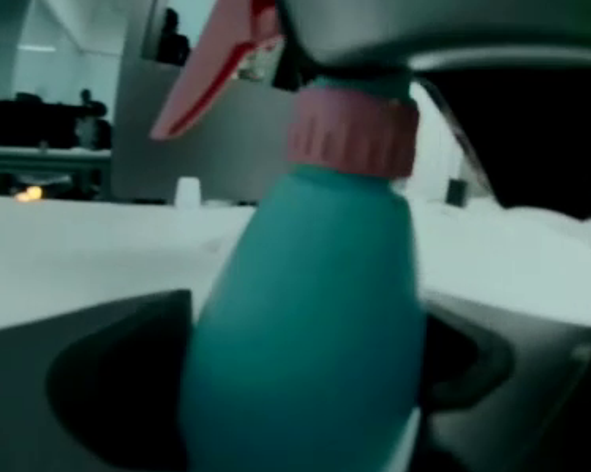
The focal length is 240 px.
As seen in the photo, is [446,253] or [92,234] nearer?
[92,234]

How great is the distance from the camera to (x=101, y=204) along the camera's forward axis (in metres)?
0.345

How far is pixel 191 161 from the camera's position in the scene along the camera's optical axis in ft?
1.264

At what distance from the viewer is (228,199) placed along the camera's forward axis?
1.473ft

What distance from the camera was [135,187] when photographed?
35.7 centimetres

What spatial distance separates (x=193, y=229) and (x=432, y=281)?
1.081 feet

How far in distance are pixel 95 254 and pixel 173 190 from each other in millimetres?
204

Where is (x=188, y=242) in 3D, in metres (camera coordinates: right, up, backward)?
(-0.137, -0.012, -0.296)

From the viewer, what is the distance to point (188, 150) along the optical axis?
37.4cm

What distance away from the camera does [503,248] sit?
41.6 centimetres

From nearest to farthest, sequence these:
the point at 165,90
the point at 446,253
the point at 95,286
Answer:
1. the point at 95,286
2. the point at 165,90
3. the point at 446,253

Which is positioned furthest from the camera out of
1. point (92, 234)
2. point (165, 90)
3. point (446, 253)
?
point (446, 253)

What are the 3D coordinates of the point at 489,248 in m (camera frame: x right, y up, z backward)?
(0.383, -0.044, -0.412)

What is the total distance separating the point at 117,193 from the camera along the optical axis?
347 millimetres

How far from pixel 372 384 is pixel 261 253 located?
0.044 metres

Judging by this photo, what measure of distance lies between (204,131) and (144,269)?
26.6 centimetres

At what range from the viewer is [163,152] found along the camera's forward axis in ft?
1.163

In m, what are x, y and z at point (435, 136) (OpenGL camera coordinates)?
(0.820, 0.538, -1.178)

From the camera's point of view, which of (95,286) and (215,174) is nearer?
(95,286)

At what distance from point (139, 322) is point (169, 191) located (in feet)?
1.267

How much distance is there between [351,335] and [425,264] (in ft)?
1.062

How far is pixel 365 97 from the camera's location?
4.7 cm
